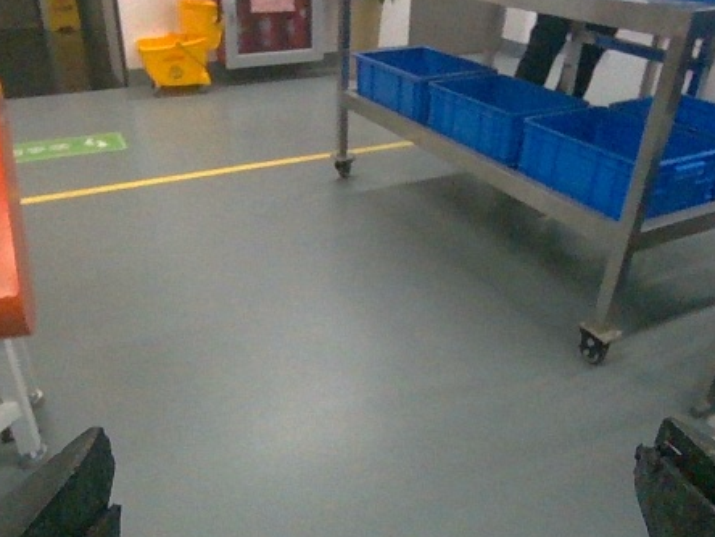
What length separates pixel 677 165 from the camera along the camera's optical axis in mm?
1629

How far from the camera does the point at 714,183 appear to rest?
1.767 meters

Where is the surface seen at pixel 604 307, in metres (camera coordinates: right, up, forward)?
(0.633, -0.101, 1.703)

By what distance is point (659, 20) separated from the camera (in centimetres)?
142.0

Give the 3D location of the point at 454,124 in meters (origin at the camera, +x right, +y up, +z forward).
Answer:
(0.316, 0.469, 2.168)

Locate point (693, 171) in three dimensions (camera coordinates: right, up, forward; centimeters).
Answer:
(83.7, 24.1, 167.2)

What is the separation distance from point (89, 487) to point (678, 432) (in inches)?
3.26

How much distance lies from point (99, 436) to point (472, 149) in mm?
2101

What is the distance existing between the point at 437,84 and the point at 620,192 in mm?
870

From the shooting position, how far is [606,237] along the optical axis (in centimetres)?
165.0

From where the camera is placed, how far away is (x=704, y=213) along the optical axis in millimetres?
1731

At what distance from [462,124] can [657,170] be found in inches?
29.04

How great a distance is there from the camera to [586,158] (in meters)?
1.714

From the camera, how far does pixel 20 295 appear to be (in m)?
1.048

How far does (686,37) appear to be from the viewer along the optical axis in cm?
137.3

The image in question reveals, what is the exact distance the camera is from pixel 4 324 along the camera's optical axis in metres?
1.050
